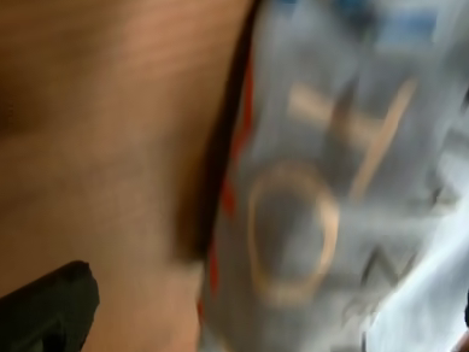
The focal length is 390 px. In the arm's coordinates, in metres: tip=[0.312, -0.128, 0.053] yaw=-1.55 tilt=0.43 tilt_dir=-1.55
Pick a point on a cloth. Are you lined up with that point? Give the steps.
Cloth: at (452, 118)
Where the gripper would land: (219, 181)
Error right in the picture ≈ 0.064 m
Error up in the picture ≈ 0.028 m
Picture right, in the arm's axes = (cos(yaw), sin(yaw)) = (cos(-1.55), sin(-1.55)) = (0.021, -1.000)
Picture up, in the arm's axes = (-sin(yaw), cos(yaw)) = (1.000, 0.021)
Move = error right · picture right + error up · picture up = 0.064 · (0.021, -1.000) + 0.028 · (1.000, 0.021) = (0.029, -0.063) m
New position = tip + move = (0.312, -0.128) + (0.029, -0.063) = (0.341, -0.191) m
Distance to move = √(0.029² + (-0.063)²) = 0.069 m
Lined up (within 0.02 m)? 0.069 ≥ 0.02, so no
